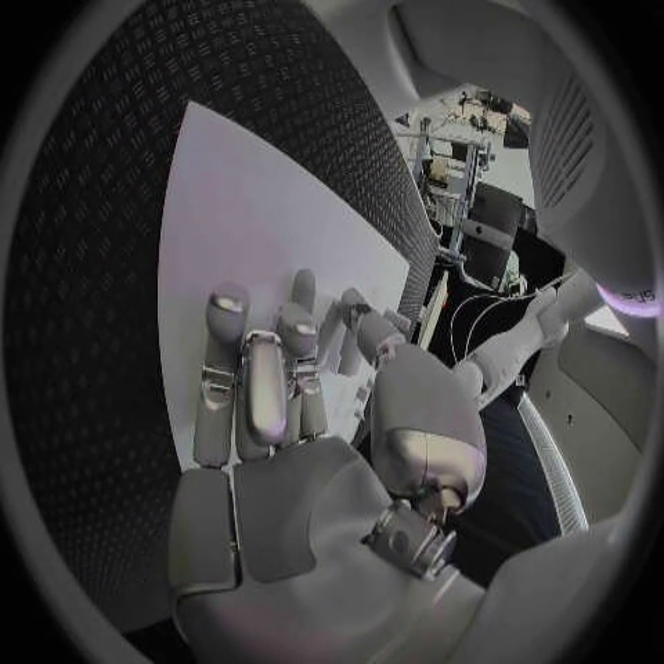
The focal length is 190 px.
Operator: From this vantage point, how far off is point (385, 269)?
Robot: The depth is 24.7 cm.
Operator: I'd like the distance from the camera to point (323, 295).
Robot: 15.7 cm from the camera.
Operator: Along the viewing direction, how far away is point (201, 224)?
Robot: Close to 7.1 cm.
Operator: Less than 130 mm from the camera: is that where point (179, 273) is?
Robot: Yes.
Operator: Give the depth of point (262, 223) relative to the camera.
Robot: Somewhere near 9.5 cm.
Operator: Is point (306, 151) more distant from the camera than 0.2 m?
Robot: No.
